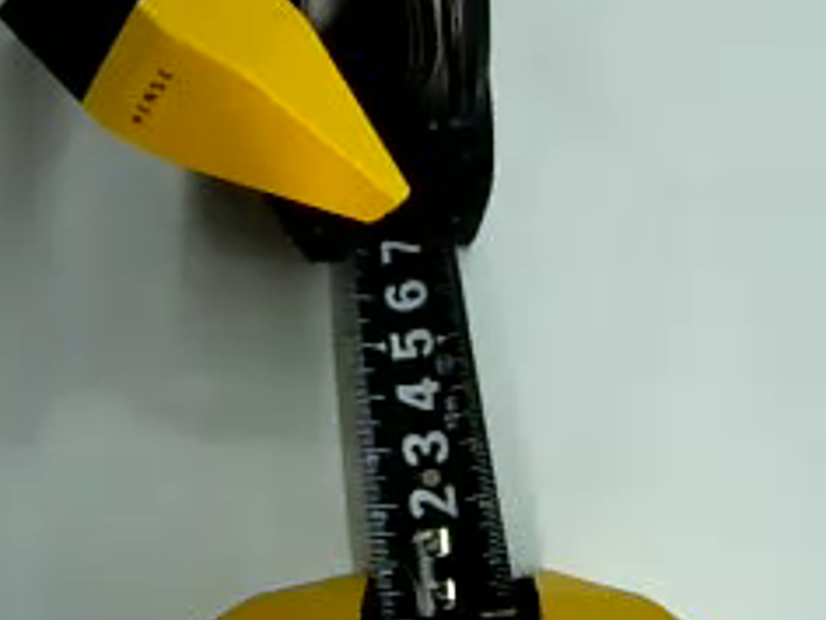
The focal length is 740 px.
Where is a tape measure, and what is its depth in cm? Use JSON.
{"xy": [435, 558], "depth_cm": 10.9}
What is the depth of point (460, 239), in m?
0.149
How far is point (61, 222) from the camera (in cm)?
17.2
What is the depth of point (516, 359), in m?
0.152
